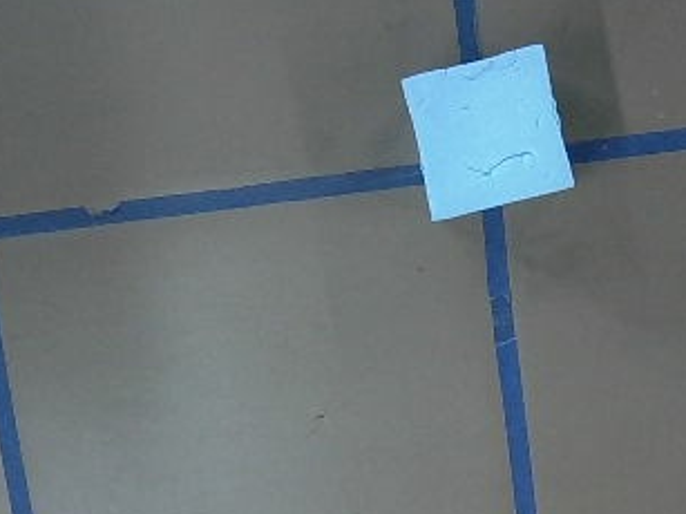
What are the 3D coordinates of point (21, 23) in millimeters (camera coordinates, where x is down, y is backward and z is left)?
(-107, -508, 147)

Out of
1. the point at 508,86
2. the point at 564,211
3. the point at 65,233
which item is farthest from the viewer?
the point at 65,233

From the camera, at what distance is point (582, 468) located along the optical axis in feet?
1.591

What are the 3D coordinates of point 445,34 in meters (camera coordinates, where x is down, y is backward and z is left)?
(-0.102, -0.482, -0.047)

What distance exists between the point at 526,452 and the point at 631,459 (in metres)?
0.050

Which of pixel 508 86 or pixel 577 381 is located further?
pixel 577 381

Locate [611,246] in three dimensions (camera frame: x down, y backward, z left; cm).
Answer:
(-0.5, -47.8, -12.5)

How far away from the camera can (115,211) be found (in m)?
0.507

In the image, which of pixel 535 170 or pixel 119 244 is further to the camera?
pixel 119 244

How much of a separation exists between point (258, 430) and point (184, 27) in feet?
0.627

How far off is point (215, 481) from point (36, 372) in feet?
0.330

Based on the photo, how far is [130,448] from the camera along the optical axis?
51.3 cm

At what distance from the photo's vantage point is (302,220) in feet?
1.627

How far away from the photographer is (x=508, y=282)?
48.5 centimetres

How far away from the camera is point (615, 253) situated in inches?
18.80

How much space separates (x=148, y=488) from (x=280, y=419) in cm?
7.4

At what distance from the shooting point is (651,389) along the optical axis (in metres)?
0.478

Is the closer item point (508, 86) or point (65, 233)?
point (508, 86)

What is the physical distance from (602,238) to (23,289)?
0.904 ft

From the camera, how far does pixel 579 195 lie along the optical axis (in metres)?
0.478

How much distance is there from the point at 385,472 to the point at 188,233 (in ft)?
0.483

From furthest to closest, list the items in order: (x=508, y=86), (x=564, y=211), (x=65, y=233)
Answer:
1. (x=65, y=233)
2. (x=564, y=211)
3. (x=508, y=86)

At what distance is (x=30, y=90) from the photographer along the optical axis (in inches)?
20.03
